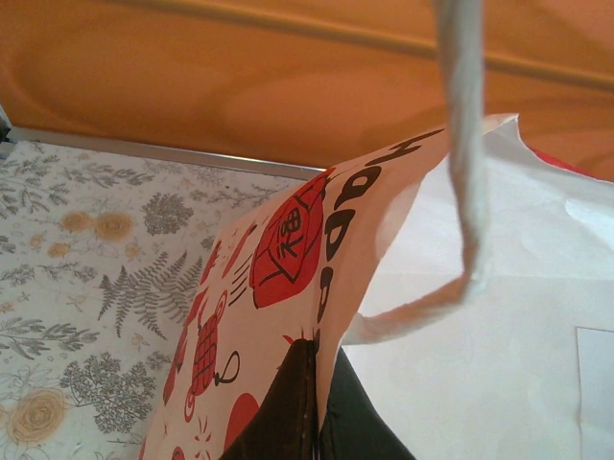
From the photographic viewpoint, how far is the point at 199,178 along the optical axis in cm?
48.4

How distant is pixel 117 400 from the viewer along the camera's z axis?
326 millimetres

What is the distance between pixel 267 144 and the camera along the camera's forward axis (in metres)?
0.53

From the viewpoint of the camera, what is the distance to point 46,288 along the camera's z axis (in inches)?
14.53

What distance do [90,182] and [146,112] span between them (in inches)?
4.53

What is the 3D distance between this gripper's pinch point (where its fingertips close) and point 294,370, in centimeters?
2.3

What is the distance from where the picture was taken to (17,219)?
1.329ft

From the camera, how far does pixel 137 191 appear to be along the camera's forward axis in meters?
0.46

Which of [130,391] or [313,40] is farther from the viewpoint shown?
[313,40]

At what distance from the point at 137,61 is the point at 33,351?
1.062 ft

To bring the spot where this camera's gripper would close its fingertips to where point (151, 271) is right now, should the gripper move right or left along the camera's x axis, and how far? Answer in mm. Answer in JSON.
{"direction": "left", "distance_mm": 169}

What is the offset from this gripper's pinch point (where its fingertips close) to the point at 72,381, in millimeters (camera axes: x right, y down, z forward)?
(-210, 103, 232)

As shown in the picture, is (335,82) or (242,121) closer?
(335,82)

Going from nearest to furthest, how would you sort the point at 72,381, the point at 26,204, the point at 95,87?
the point at 72,381, the point at 26,204, the point at 95,87

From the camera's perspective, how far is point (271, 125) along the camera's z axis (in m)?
0.50

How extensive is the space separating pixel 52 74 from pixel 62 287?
262 mm

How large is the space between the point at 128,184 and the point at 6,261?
14.8 centimetres

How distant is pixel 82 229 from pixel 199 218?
0.416 feet

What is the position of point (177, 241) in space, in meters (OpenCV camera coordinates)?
(-0.149, 0.015, 0.426)

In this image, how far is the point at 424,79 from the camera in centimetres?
44.6

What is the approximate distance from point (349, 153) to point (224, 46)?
8.64 inches

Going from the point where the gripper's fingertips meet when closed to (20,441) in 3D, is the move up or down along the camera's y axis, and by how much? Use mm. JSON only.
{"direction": "down", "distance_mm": 138}

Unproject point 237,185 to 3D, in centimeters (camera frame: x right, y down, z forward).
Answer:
(-9.2, -5.7, 49.0)

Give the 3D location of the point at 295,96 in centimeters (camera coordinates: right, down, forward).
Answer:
(-1.6, -16.6, 46.7)

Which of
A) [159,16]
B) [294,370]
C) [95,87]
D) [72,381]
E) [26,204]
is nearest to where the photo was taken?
[294,370]

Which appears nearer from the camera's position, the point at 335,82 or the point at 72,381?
the point at 72,381

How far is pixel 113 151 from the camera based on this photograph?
48.8 cm
